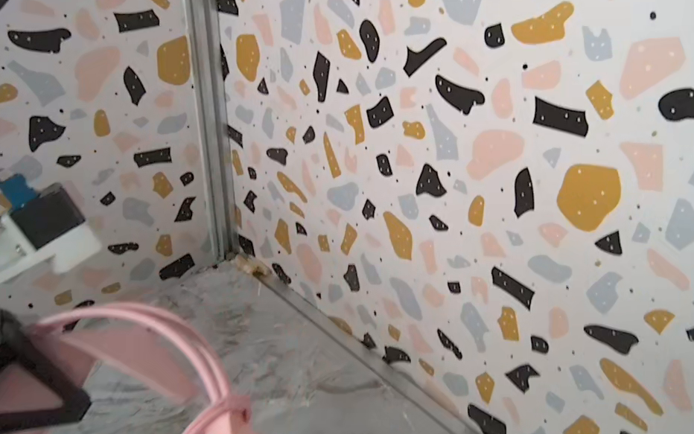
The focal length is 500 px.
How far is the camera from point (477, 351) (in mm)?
591

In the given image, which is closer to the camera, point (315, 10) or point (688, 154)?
point (688, 154)

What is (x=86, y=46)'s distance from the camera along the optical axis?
0.685 meters

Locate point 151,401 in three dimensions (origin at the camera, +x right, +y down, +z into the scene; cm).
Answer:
(-22.4, 20.3, 66.1)

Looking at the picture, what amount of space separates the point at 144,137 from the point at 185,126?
0.061m

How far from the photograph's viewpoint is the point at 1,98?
0.655m

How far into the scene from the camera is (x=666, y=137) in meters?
0.359

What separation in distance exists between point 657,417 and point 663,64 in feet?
1.013

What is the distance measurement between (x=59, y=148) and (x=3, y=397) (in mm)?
434

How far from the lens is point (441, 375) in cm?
65.2

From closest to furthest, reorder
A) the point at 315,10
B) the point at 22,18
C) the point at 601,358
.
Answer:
1. the point at 601,358
2. the point at 315,10
3. the point at 22,18

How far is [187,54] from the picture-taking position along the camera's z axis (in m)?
0.767

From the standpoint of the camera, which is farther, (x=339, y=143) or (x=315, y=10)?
(x=339, y=143)

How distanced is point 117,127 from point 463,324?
0.533m

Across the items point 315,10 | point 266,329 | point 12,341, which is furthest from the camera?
point 266,329

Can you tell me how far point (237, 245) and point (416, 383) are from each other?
405 millimetres

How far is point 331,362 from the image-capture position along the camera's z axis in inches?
27.75

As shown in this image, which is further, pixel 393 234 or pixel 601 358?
pixel 393 234

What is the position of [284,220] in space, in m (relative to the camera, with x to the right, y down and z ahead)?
(-0.088, 0.003, 0.801)

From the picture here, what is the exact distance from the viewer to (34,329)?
0.367 meters

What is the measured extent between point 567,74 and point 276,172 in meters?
0.471

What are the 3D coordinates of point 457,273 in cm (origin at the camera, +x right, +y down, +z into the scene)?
(13.1, 6.1, 57.4)

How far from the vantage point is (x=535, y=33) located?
410 mm
